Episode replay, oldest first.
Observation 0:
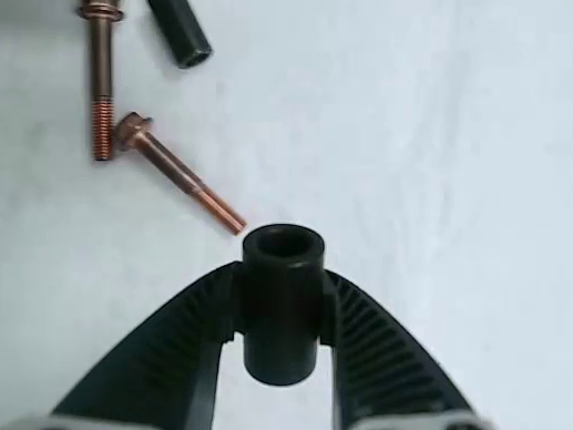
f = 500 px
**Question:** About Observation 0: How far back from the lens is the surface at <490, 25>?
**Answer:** About 9.5 inches.

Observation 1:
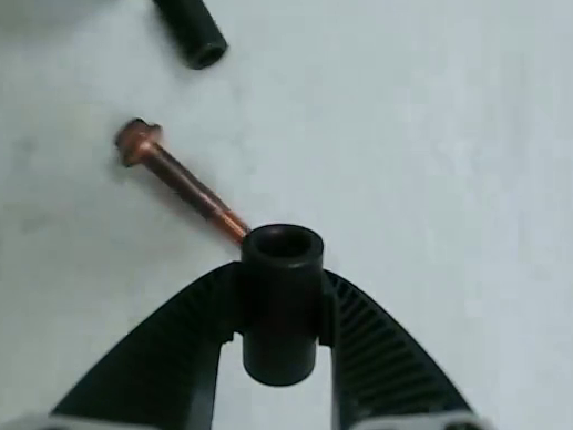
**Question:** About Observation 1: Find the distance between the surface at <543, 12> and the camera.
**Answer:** About 8.3 inches.

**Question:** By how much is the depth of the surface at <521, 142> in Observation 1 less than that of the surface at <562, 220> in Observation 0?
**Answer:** 1.6 inches.

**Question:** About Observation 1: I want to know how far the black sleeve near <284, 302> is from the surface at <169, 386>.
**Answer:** About 1.5 inches.

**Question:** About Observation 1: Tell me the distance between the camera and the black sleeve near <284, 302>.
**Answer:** About 4.8 inches.

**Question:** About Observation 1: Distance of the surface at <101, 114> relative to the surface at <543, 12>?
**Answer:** About 7.5 inches.

